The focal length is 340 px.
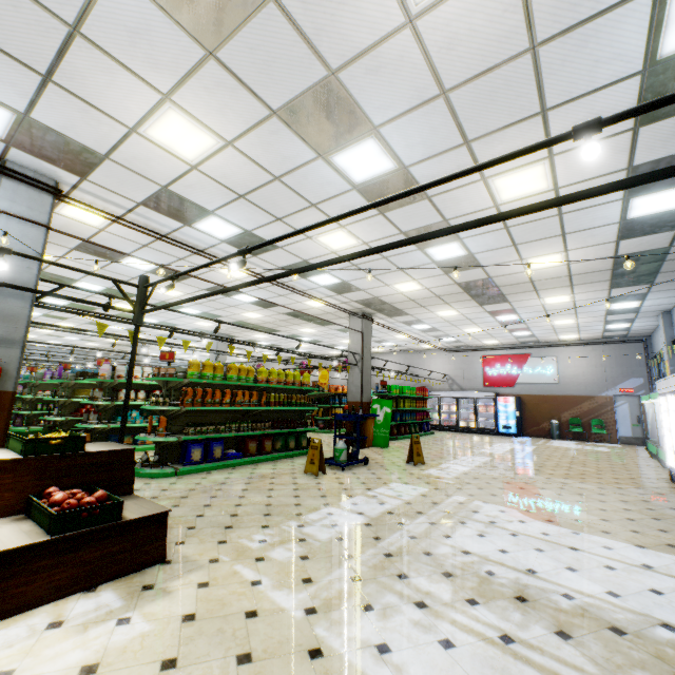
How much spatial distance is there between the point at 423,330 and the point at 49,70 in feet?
48.3

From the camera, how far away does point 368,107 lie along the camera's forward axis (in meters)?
3.99

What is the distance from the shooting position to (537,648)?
89.3 inches

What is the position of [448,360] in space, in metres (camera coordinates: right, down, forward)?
(6.95, 1.42, 21.08)

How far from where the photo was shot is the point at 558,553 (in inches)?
148

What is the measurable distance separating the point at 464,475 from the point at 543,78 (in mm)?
7246

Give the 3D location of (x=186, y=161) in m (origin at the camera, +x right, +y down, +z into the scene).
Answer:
(-2.26, -2.62, 5.03)

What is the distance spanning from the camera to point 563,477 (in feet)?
25.8

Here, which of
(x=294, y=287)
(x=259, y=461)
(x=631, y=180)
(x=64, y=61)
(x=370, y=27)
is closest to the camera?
(x=631, y=180)

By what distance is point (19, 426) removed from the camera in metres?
13.0

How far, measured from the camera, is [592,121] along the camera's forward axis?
6.73 ft

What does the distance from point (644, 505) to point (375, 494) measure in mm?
4566

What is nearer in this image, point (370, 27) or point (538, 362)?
point (370, 27)

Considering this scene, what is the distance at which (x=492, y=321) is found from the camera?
45.7 feet

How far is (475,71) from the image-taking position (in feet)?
11.5

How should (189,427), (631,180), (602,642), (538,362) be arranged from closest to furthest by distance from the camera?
(631,180)
(602,642)
(189,427)
(538,362)

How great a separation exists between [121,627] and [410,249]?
7.37 m

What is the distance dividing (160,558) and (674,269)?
1175cm

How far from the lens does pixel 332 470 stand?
7.70 meters

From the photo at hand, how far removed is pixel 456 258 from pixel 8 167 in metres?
8.39

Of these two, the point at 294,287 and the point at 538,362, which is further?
the point at 538,362

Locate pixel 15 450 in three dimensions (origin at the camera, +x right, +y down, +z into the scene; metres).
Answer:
(-3.27, 1.15, 3.43)

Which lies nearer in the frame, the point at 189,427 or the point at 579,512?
the point at 579,512
